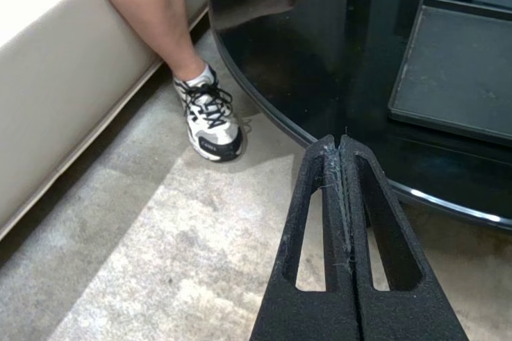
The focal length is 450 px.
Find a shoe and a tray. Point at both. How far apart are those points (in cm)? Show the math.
Shoe: at (212, 125), depth ~ 98.5 cm
Tray: at (472, 92), depth ~ 52.9 cm
Offset across the image ~ 38.9 cm
Depth offset = 98.5 - 52.9 = 45.6 cm
Total distance = sqrt(offset across the image**2 + depth offset**2) = sqrt(38.9**2 + 45.6**2) = 59.9 cm
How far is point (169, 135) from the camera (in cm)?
111.3
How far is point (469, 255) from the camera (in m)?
0.882
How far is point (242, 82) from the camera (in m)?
0.555
